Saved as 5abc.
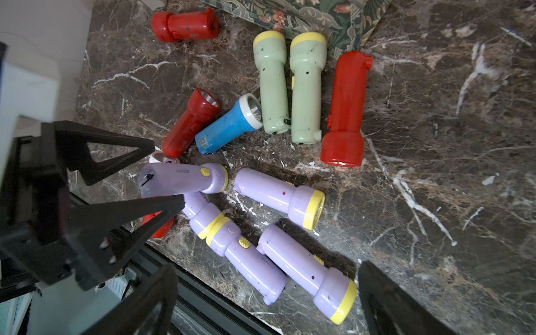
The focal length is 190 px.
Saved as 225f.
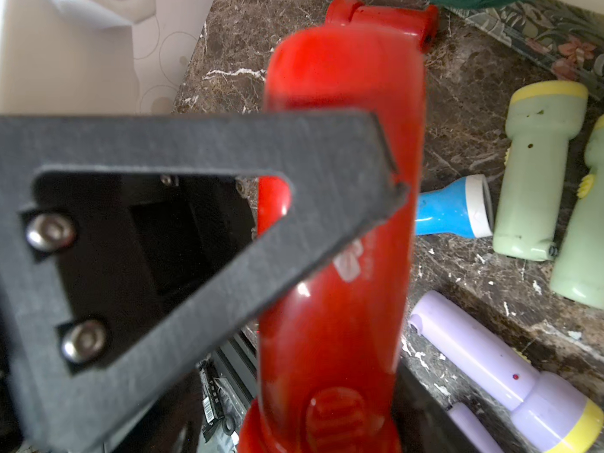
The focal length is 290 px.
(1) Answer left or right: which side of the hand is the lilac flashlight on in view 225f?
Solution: right
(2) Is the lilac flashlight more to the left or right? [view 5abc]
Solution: left
